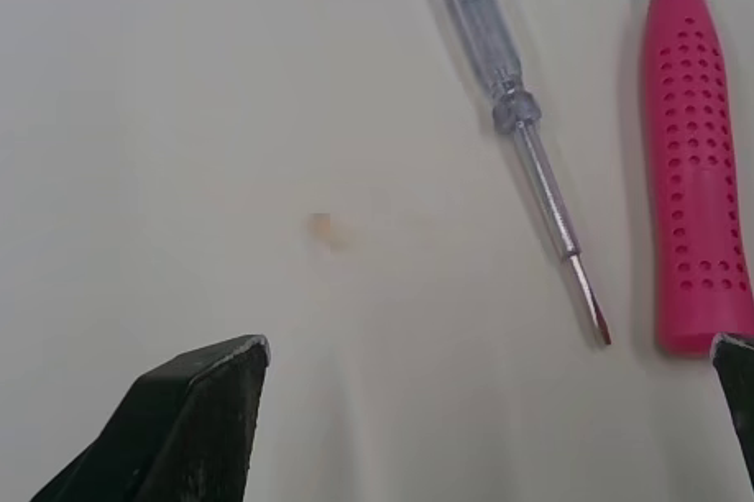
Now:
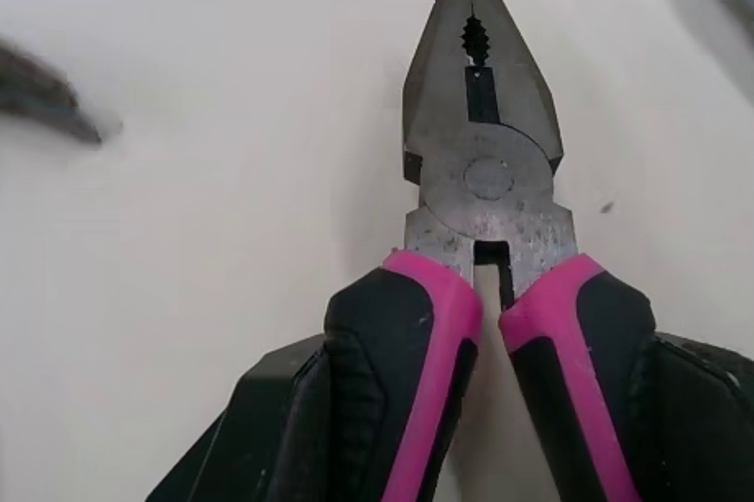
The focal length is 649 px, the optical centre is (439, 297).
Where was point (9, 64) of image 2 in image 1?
out of view
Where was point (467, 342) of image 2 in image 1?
on the gripper
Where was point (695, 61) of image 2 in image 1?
out of view
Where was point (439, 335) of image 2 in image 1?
moved
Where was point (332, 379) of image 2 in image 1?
on the gripper
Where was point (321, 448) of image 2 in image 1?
on the gripper
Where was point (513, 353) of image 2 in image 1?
on the gripper
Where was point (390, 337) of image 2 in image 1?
moved
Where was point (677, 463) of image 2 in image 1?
on the gripper
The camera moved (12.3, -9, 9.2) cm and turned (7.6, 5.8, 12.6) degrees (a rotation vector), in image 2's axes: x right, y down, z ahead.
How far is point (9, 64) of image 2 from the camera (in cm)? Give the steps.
Same point in image 1: out of view, so can't triangulate
Depth ≈ 12.2 cm
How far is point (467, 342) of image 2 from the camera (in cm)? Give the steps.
Same point in image 1: it moves with the camera, so can't triangulate
Depth ≈ 8.6 cm
